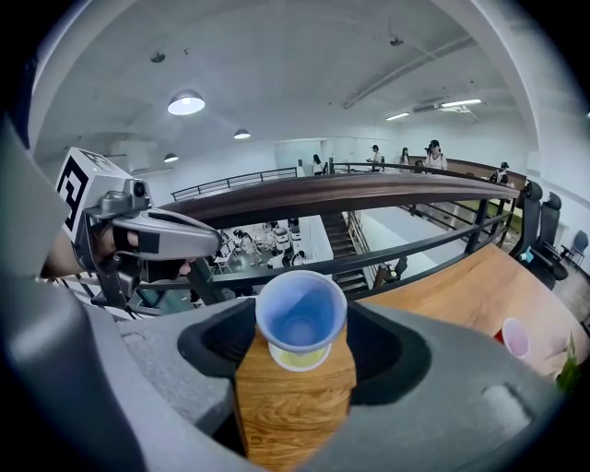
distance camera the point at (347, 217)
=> It's about 511.4cm away.
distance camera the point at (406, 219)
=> It's about 247.4cm away.
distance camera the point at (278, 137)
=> It's about 462.8cm away.
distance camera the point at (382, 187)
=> It's about 27.0cm away.
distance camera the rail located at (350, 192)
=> It's about 26.7cm away.
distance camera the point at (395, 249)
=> It's about 40.1cm away.
